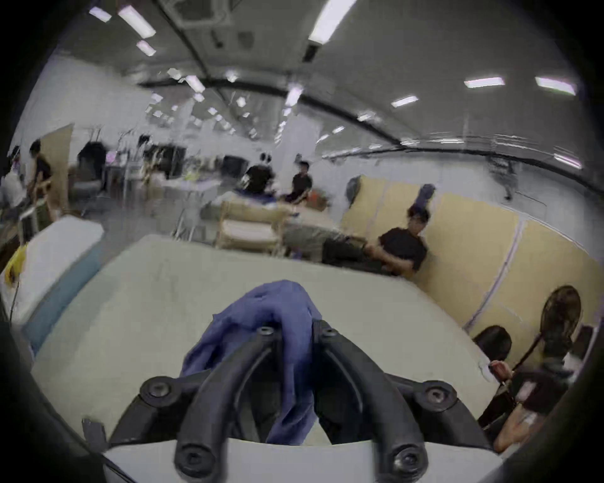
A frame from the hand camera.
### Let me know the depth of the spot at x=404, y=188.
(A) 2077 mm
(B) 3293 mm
(A) 2077 mm

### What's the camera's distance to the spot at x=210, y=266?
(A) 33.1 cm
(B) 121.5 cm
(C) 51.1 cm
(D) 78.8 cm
(D) 78.8 cm

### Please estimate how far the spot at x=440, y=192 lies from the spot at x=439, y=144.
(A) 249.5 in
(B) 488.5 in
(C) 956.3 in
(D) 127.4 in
(A) 249.5 in

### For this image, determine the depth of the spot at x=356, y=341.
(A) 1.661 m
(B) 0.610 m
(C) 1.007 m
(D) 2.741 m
(B) 0.610 m

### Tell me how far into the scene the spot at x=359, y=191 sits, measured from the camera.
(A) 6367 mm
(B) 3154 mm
(B) 3154 mm

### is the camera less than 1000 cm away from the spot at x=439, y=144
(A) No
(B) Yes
(B) Yes

